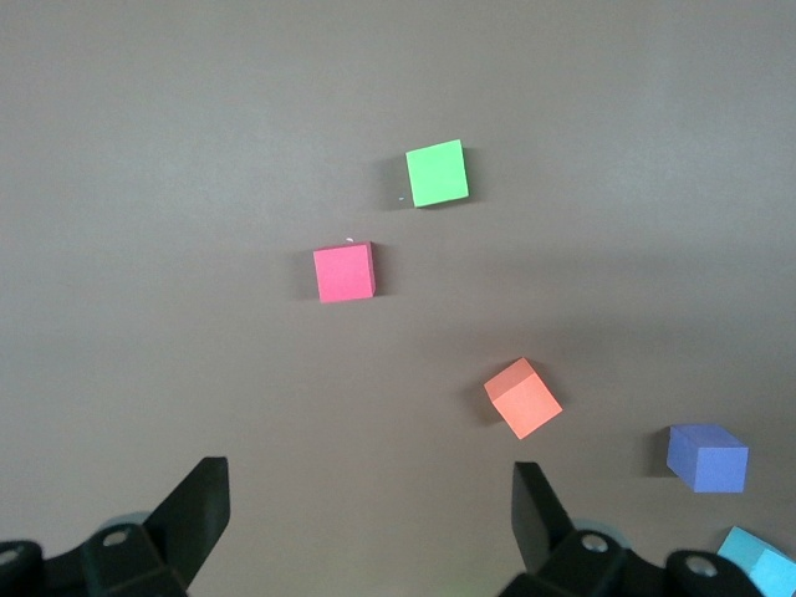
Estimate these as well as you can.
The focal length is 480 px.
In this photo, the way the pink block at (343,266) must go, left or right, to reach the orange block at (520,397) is right.
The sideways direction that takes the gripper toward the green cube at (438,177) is right.
